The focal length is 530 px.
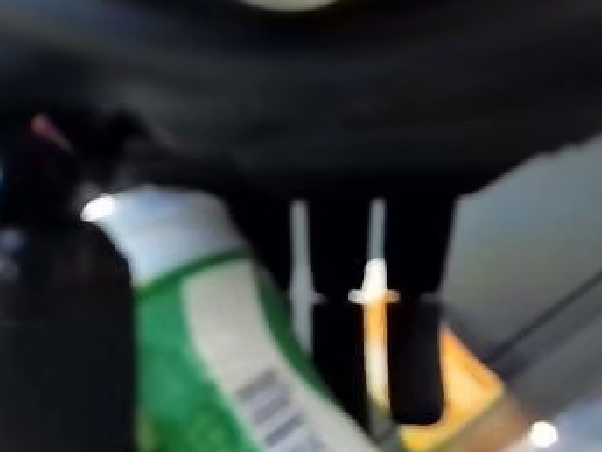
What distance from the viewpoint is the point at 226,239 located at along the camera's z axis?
0.10 meters

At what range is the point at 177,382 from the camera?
0.08m

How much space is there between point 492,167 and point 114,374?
0.199ft

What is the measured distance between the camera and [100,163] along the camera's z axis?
0.243ft

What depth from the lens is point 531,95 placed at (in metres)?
0.06

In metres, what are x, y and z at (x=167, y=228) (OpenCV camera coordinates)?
(-0.023, 0.001, 0.092)

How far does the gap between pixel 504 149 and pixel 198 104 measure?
0.135ft

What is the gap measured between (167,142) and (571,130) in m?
0.05

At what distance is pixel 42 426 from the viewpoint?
6.5 centimetres

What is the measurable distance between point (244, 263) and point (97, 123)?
37 millimetres

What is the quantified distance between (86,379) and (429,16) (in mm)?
58

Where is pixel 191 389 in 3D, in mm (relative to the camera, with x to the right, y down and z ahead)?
(-18, 26, 82)

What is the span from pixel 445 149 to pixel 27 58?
0.162 feet

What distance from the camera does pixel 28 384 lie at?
0.206ft

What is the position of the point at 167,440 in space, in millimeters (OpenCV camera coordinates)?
(-21, 34, 81)

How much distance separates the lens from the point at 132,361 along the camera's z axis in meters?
0.07

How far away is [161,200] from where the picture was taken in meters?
0.09

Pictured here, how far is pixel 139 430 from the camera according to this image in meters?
0.08
